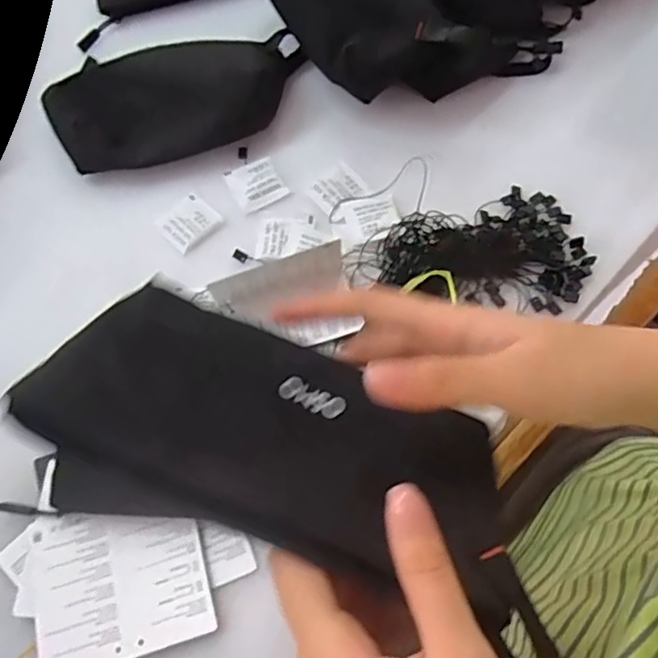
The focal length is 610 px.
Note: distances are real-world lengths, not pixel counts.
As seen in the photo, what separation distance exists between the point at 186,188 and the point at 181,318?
0.244 metres

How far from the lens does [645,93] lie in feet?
1.571

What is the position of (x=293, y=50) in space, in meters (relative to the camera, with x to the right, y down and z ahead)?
(-0.029, -0.229, 0.498)

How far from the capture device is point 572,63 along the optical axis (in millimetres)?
484

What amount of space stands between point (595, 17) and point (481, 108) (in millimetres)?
133

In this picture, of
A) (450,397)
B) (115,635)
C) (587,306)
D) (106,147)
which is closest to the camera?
(450,397)

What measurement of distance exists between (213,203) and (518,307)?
0.236 metres

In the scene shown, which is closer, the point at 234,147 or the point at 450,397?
the point at 450,397

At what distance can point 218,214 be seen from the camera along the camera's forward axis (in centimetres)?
45.5

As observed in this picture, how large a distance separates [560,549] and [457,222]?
21.9 centimetres

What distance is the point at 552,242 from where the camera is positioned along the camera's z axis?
426 millimetres

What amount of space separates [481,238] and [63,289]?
30.3 centimetres

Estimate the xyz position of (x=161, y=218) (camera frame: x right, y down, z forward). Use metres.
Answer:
(-0.125, -0.082, 0.454)

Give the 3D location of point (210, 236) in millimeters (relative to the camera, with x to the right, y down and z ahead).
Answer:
(-88, -68, 448)

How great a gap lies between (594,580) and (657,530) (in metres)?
0.043

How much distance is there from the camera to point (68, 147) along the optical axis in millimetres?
471

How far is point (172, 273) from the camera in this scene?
0.440m

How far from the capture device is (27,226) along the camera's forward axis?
0.460 metres

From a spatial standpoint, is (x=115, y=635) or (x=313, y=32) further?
(x=313, y=32)

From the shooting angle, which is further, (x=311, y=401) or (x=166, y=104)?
(x=166, y=104)

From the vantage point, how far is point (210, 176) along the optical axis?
467mm

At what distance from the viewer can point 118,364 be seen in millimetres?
229

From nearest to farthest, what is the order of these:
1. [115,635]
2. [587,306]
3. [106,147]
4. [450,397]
[450,397] → [115,635] → [587,306] → [106,147]
